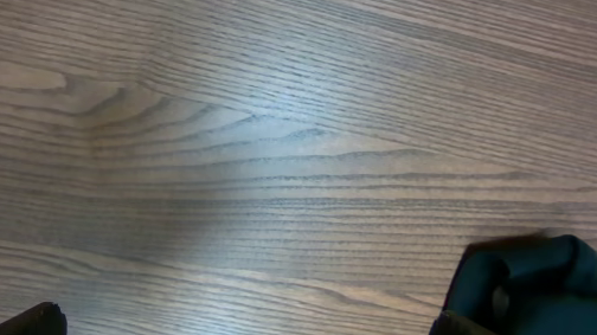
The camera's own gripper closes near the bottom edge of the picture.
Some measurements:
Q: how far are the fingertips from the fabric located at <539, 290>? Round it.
0.31 metres
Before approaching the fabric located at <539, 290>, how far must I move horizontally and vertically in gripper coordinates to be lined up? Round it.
0.23 metres to the right, then 0.13 metres down
